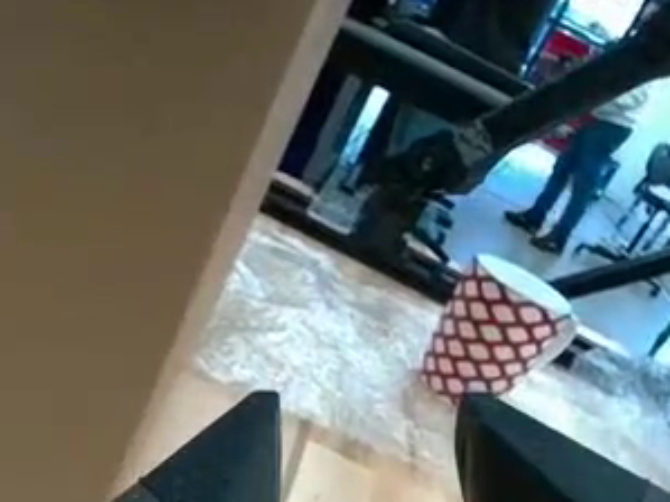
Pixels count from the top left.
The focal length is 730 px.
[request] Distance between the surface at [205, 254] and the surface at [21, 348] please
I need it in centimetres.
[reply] 7.9
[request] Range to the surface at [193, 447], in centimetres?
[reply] 8.3
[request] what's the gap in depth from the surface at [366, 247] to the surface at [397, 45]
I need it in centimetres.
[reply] 30.9
